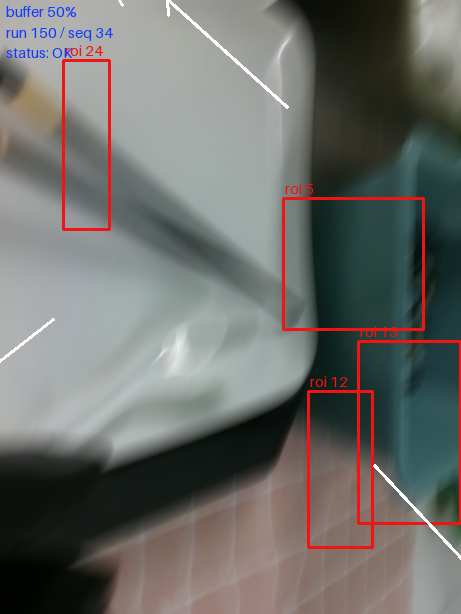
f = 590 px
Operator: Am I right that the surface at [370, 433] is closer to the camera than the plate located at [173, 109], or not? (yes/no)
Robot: no
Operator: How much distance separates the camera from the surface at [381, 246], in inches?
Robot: Approximately 14.7 inches.
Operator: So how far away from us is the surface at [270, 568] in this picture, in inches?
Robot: 15.9 inches, roughly.
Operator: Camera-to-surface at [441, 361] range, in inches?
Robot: 23.7 inches from the camera.
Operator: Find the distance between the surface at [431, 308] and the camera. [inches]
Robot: About 23.9 inches.
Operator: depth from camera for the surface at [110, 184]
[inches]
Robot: 11.4 inches or so.
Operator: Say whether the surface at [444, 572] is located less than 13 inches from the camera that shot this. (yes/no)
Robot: no
